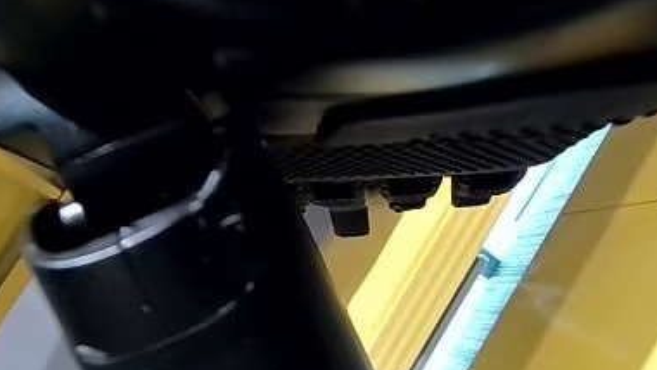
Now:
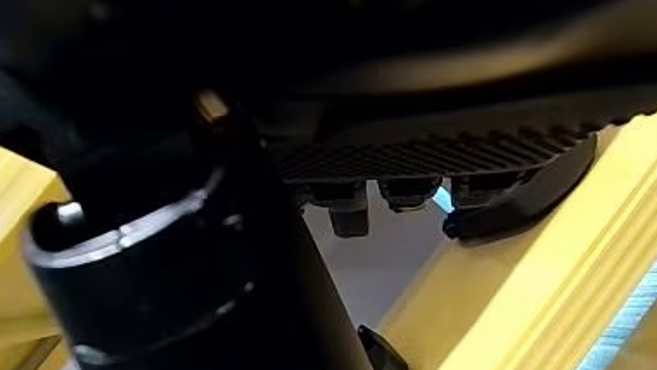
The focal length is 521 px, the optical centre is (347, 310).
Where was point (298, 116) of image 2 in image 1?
on the gripper
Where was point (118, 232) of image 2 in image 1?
on the gripper
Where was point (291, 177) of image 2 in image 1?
on the gripper
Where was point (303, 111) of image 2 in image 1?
on the gripper
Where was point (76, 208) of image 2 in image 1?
on the gripper
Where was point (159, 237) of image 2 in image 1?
on the gripper
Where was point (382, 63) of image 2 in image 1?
on the gripper
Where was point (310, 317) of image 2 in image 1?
on the gripper
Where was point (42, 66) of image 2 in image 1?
on the gripper
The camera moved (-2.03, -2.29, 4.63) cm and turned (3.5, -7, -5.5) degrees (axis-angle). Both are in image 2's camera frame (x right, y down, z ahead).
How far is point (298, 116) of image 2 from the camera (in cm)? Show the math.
Match in image 1: it moves with the camera, so can't triangulate
Depth by eye ≈ 6.0 cm
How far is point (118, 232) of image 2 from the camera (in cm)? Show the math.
Match in image 1: it moves with the camera, so can't triangulate
Depth by eye ≈ 5.6 cm
